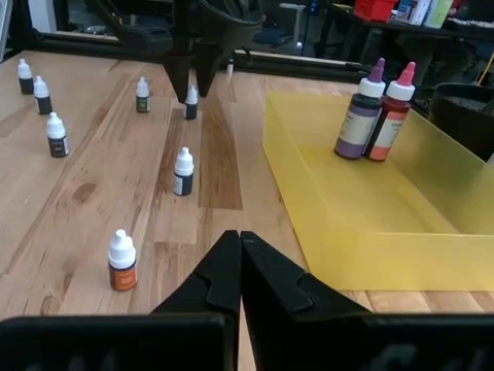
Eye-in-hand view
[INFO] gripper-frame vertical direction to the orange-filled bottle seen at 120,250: down
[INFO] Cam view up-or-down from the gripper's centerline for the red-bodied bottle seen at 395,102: up
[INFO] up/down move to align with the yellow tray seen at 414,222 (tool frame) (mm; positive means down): 96
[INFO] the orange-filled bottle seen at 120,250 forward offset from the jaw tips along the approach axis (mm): 99
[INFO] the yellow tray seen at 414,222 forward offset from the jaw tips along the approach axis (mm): 206
